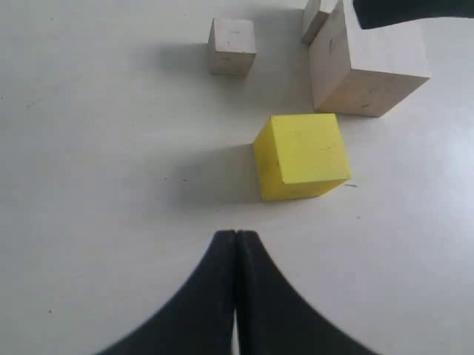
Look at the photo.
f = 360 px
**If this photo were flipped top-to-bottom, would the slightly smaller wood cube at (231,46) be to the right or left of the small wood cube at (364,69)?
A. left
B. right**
A. left

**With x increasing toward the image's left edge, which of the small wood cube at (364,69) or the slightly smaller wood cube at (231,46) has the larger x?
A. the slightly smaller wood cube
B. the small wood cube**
A. the slightly smaller wood cube

